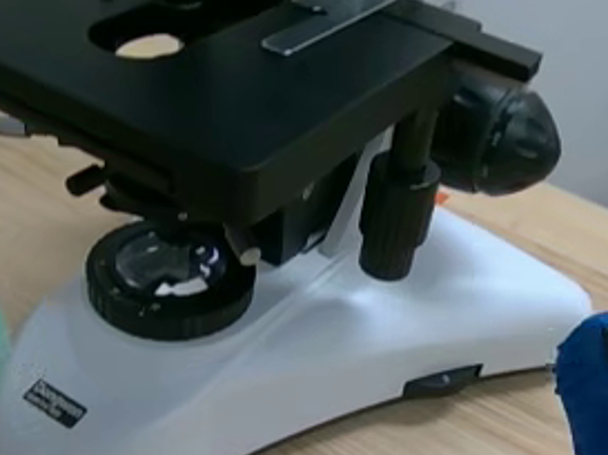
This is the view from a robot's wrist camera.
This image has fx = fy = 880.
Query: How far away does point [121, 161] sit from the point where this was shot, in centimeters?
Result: 23
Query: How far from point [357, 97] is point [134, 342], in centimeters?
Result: 13
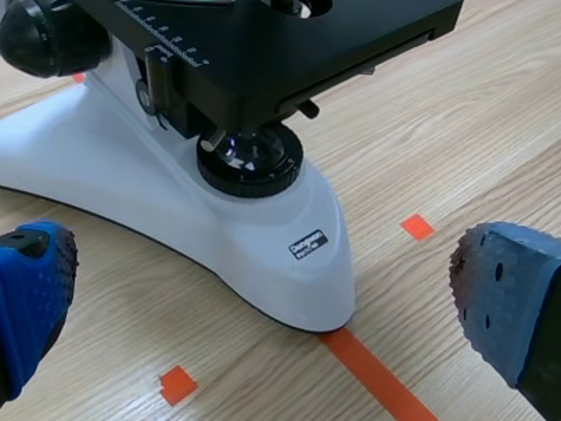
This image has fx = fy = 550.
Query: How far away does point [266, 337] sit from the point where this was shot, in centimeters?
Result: 34
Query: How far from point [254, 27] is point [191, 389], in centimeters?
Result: 20
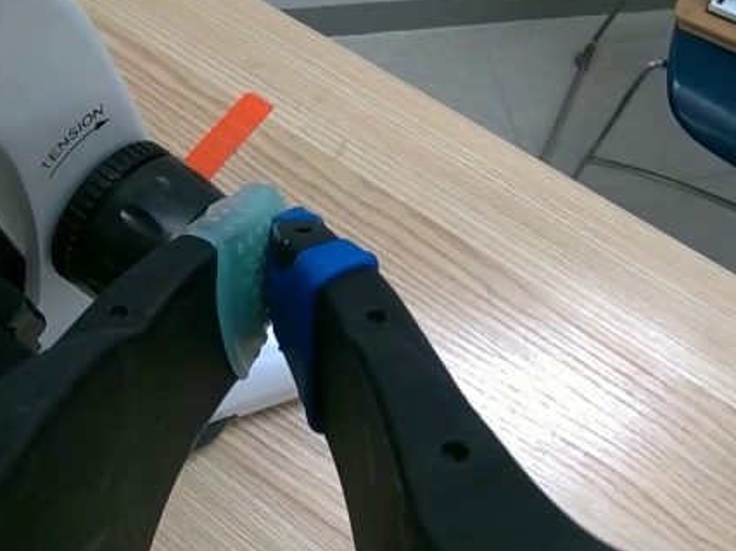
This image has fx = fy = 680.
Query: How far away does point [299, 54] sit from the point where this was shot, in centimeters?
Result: 42
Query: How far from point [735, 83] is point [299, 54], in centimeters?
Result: 70
